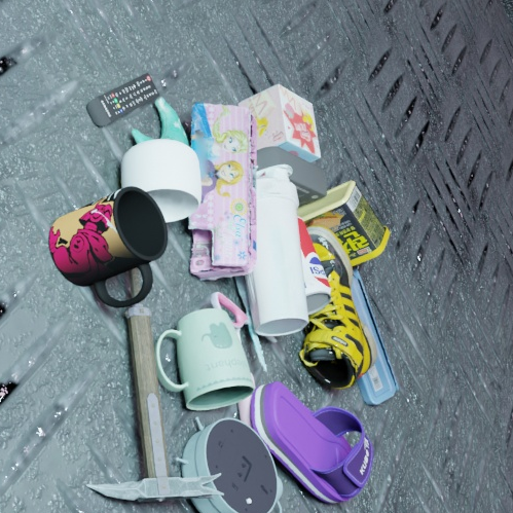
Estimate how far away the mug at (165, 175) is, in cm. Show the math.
Edge pixels: (166, 138), (166, 221)
Real size parallel to the image plane ≈ 10.0 cm
Apparent size = 221 - 138 = 83 px
Focal length ≈ 940 px
Depth = focal length * real size / apparent size = 940 * 10.0 / 83 = 113.3 cm
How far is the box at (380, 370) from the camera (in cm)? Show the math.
Edge pixels: (353, 273), (395, 394)
Real size parallel to the image plane ≈ 20.5 cm
Apparent size = sqrt((395 - 353)^2 + (394 - 273)^2) = 128 px
Depth = focal length * real size / apparent size = 940 * 20.5 / 128 = 150.5 cm
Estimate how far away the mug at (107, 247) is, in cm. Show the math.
Edge pixels: (124, 187), (124, 308)
Real size parallel to the image plane ≈ 12.9 cm
Apparent size = 308 - 187 = 121 px
Depth = focal length * real size / apparent size = 940 * 12.9 / 121 = 100.2 cm
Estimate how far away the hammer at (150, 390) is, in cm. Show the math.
Edge pixels: (140, 303), (140, 501)
Real size parallel to the image plane ≈ 21.8 cm
Apparent size = 501 - 303 = 198 px
Depth = focal length * real size / apparent size = 940 * 21.8 / 198 = 103.5 cm
